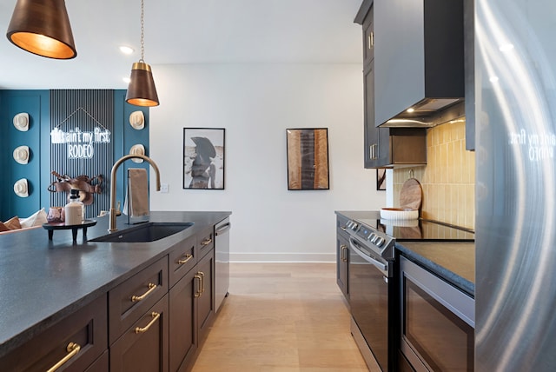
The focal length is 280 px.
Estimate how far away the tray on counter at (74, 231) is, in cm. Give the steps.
Edges: (42, 227), (97, 223)
Physical size ~ 26.3 cm
Size in the image = sqrt((97 - 42)**2 + (227 - 223)**2) = 55 px
Depth = focal length * physical size / size in the image = 280 * 26.3 / 55 = 133.9 cm
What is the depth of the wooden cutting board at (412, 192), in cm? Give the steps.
Edges: (411, 177), (411, 210)
Physical size ~ 28.1 cm
Size in the image = 210 - 177 = 33 px
Depth = focal length * physical size / size in the image = 280 * 28.1 / 33 = 238.4 cm
